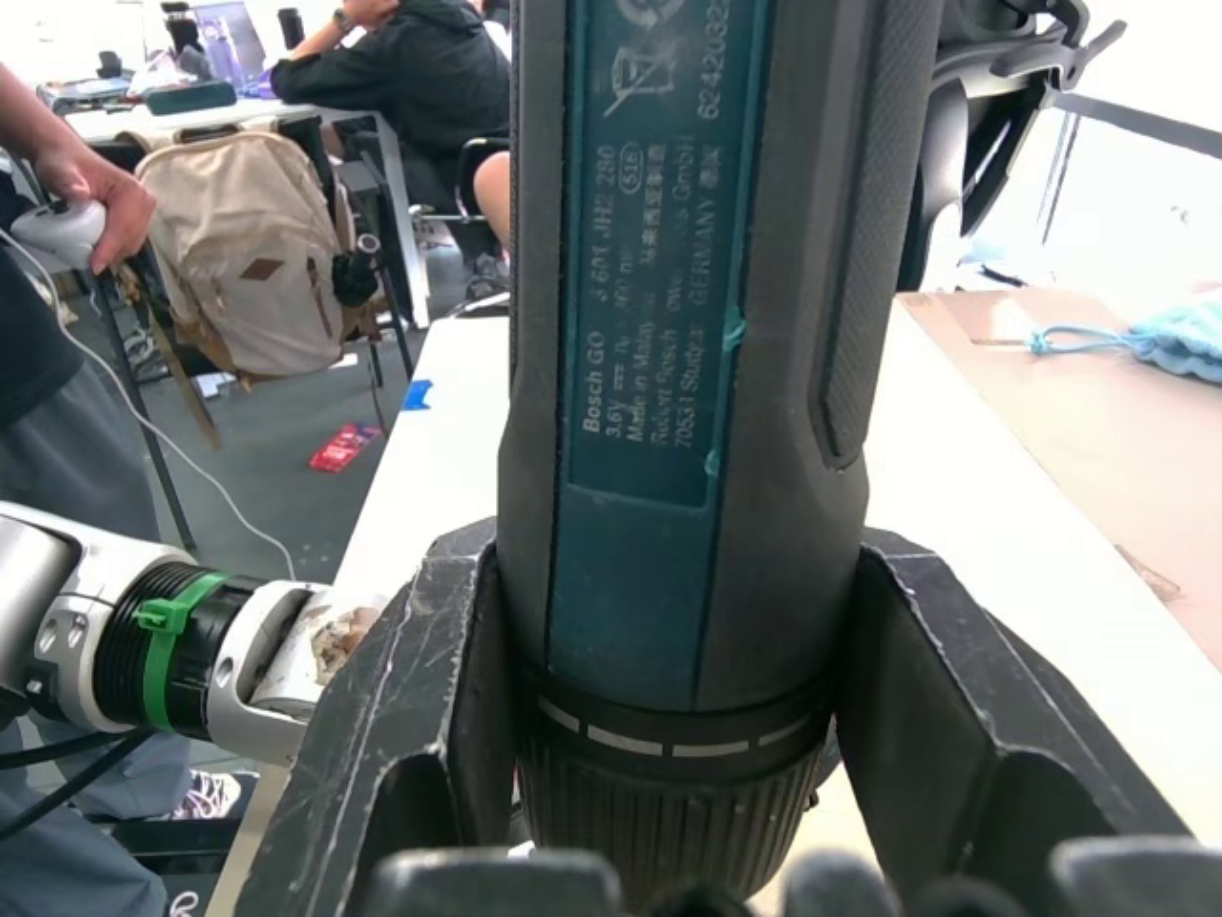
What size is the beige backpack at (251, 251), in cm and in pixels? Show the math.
Physical size ≈ 39.0 cm
Endpoints: (234, 135), (270, 375)
Size in the image = √((270 − 234)² + (375 − 135)²) = 243 px
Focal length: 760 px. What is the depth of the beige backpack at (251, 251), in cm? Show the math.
Depth = focal length × physical size / size in the image = 760 × 39.0 / 243 = 122.0 cm
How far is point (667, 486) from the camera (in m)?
0.064
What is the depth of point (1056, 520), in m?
0.387
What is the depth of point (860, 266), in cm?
6.1
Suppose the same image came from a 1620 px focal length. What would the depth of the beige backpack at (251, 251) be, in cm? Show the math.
Depth = focal length × physical size / size in the image = 1620 × 39.0 / 243 = 260.0 cm
